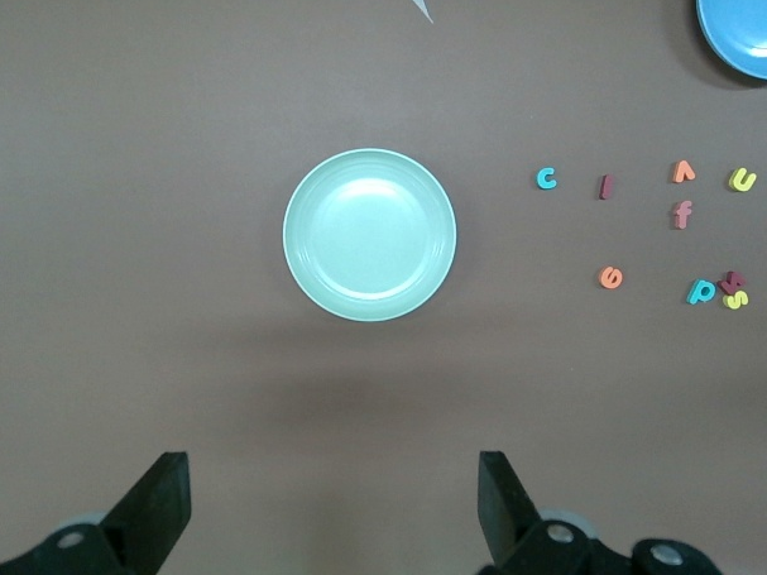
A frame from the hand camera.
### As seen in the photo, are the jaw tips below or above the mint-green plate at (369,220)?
below

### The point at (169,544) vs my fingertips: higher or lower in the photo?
lower

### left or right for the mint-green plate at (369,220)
right

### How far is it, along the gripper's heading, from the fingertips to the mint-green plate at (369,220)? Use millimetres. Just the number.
420

